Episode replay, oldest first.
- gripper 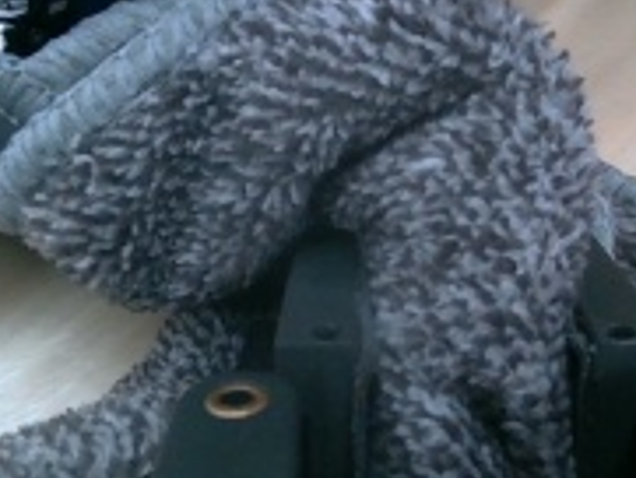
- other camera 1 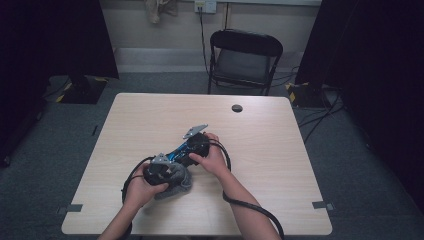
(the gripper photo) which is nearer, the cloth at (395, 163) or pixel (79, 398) the cloth at (395, 163)
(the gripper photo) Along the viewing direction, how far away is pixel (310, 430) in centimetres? approx. 7.2 centimetres
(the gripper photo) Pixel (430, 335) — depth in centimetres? approx. 7.4 centimetres
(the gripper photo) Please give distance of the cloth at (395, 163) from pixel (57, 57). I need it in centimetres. approx. 3.5 centimetres
